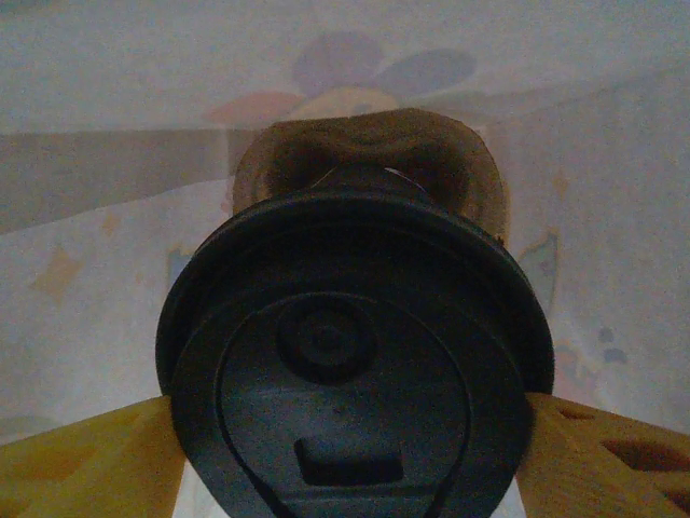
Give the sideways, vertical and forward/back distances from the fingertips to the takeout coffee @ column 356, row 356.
Should be 2 mm to the right, 21 mm up and 5 mm back.

